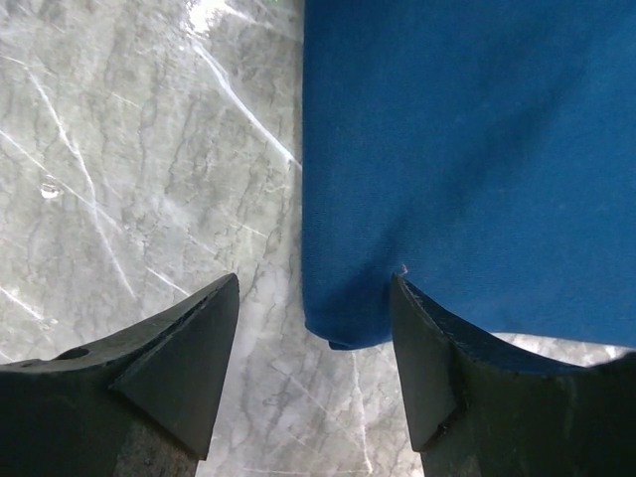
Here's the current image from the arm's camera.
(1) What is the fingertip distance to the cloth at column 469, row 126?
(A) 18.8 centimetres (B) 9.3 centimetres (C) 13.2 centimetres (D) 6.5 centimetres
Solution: (B)
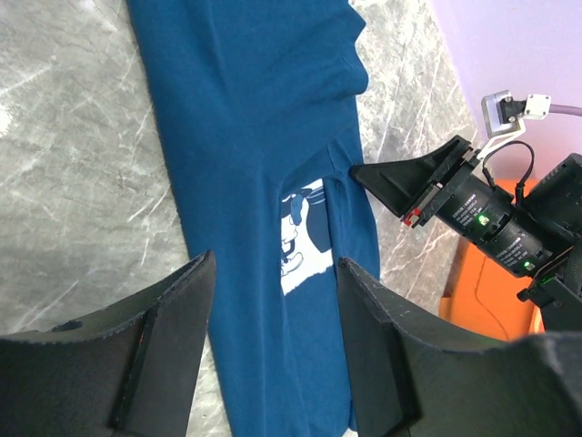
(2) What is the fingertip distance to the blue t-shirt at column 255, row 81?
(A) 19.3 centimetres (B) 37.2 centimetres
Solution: (A)
